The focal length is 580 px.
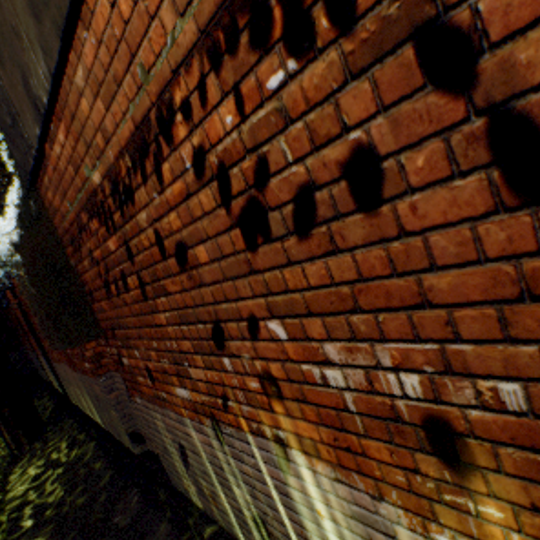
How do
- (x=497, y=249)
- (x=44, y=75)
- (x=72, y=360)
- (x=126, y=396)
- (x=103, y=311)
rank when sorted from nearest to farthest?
(x=497, y=249) < (x=44, y=75) < (x=103, y=311) < (x=126, y=396) < (x=72, y=360)

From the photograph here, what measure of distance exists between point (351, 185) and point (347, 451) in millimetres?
1144

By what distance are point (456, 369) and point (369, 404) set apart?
1.68ft

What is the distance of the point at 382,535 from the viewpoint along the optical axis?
232 centimetres

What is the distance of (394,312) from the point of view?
5.64 ft

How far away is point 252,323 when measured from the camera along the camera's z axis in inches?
103

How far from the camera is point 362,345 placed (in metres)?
1.93

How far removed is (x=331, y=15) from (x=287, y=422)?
178 cm

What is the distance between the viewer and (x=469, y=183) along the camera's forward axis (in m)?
1.34

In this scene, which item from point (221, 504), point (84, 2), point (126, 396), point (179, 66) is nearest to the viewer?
point (179, 66)

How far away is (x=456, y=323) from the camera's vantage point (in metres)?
1.52

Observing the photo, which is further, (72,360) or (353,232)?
(72,360)

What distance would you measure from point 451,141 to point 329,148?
0.43m

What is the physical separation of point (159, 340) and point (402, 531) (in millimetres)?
2469

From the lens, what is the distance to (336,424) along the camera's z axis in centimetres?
229

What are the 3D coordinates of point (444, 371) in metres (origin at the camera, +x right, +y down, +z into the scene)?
(0.48, 0.29, 1.62)

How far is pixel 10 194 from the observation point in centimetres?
777

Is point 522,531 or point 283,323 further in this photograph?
point 283,323

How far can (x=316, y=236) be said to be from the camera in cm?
192

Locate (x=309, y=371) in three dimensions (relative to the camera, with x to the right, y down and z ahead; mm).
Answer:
(156, 417, 2325)

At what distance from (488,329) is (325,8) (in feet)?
2.79

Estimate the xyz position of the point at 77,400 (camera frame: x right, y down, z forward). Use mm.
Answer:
(-4635, 3156, 13438)
